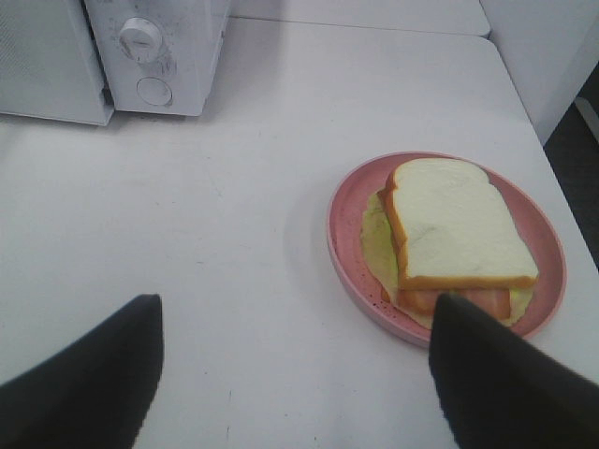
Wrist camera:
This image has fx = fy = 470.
Ignoring left-right and up-down, how far ahead of the fingers along the approach axis is the sandwich @ [454, 224]? Round it.
Answer:
26 centimeters
Give me the side offset to the round pink plate @ [344, 224], measured from the fingertips. Round it.
Answer:
right 5 centimeters
Should the hand be moved left or right to match up with the sandwich @ [454, 224]?
Answer:
right
